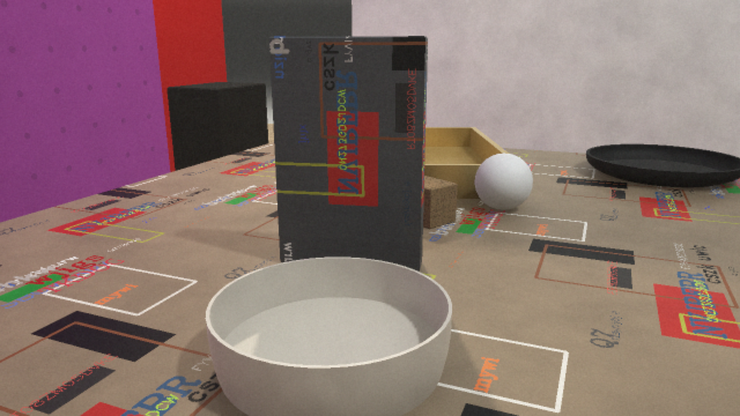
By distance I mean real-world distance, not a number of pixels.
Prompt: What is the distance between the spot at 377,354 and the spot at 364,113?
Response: approximately 130 mm

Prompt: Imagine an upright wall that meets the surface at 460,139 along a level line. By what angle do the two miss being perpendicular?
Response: approximately 90 degrees

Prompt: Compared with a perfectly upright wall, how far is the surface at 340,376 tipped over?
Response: approximately 1 degree

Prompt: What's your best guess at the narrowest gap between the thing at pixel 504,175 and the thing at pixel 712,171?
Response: approximately 122 mm

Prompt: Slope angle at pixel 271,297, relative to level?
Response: approximately 83 degrees

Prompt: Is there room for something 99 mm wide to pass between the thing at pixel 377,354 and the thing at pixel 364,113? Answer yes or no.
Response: no

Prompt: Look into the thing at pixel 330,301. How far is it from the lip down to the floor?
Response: approximately 19 mm

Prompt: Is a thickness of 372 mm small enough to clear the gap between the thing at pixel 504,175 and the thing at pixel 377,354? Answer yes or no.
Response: no

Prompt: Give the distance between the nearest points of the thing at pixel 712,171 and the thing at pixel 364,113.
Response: approximately 266 mm

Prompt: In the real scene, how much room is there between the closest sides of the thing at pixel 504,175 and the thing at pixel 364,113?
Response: approximately 108 mm

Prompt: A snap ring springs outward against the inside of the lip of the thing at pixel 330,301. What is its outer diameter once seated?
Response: approximately 91 mm

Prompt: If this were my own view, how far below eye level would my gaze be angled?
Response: approximately 16 degrees

